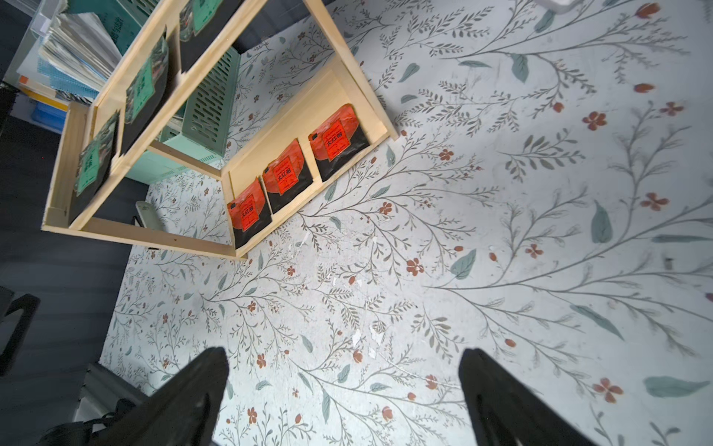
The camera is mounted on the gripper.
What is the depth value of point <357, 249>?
approximately 319 mm
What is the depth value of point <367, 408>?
approximately 267 mm
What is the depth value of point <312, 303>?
approximately 334 mm
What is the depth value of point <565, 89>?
approximately 247 mm
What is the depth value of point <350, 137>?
approximately 330 mm
